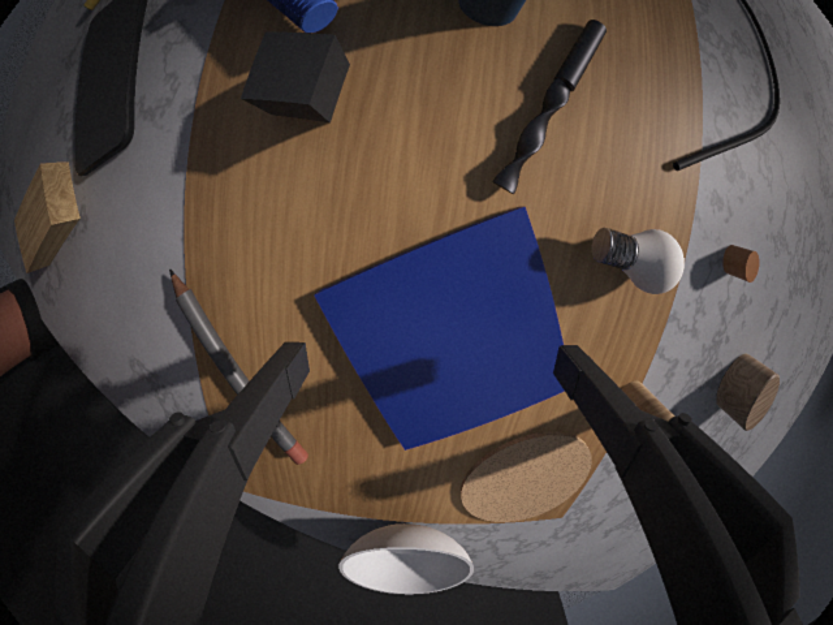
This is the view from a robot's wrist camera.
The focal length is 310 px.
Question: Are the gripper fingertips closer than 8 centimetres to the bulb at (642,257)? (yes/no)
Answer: No.

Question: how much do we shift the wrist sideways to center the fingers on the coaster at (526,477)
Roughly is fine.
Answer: Right by 7 centimetres.

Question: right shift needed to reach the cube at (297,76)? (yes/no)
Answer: No.

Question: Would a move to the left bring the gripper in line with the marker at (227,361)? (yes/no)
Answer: Yes.

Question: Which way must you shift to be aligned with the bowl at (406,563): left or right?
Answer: Left.

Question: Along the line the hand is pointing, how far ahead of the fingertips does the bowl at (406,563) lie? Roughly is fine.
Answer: ~2 centimetres.

